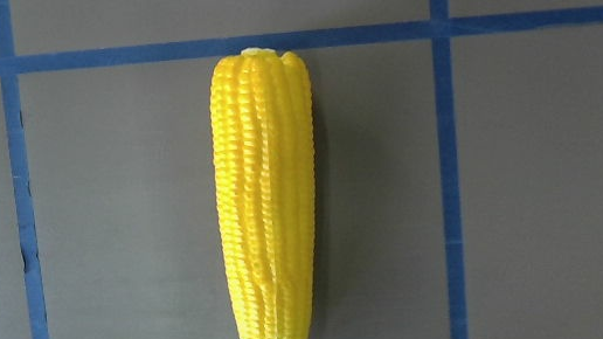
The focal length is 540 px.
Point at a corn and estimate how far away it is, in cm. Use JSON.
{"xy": [261, 97], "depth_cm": 25.9}
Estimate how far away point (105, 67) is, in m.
0.301
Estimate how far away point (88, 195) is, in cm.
30.9
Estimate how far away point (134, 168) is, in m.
0.306
